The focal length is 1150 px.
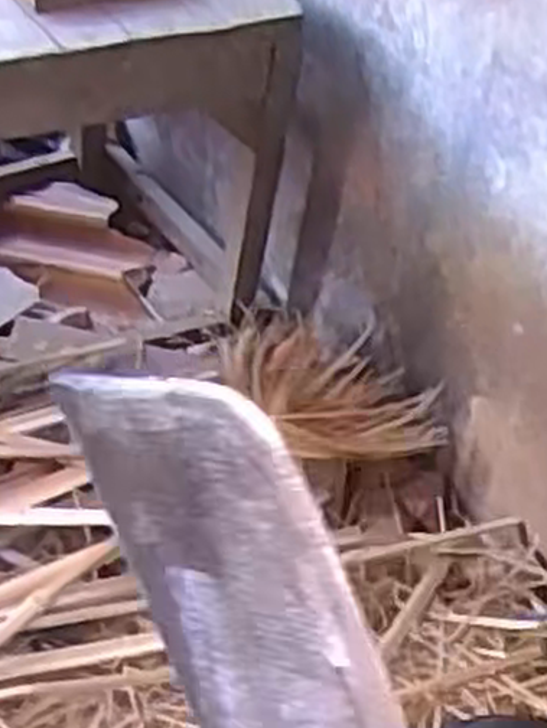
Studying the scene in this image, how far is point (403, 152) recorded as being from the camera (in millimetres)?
1188

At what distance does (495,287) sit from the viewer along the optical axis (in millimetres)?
1101

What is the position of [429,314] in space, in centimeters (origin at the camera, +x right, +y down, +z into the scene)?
(15.7, -4.9, 118.6)

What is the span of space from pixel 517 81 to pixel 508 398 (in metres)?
0.30

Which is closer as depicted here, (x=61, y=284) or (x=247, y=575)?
(x=247, y=575)

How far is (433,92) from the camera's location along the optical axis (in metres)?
1.11

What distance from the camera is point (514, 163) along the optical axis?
1.05 m

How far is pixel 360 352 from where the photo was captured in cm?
126.9

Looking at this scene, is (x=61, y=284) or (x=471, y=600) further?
(x=61, y=284)

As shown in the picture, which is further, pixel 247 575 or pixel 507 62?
pixel 507 62

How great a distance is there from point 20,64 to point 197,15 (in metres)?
0.18

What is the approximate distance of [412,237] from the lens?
3.998ft

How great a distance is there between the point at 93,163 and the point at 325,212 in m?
0.49

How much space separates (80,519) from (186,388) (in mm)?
880

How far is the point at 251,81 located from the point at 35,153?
2.070 feet

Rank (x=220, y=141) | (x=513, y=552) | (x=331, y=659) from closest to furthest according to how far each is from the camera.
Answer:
1. (x=331, y=659)
2. (x=513, y=552)
3. (x=220, y=141)

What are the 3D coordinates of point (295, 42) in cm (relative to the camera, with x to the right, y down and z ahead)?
(2.0, -31.4, 115.5)

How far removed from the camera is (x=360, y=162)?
1.26 m

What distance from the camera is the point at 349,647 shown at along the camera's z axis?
0.22 meters

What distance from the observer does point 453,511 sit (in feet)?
4.07

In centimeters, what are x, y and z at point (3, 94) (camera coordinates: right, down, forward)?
(-24.5, -24.4, 104.8)

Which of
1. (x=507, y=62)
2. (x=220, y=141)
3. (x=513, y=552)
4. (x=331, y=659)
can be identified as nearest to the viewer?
(x=331, y=659)

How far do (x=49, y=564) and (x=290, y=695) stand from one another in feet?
2.94
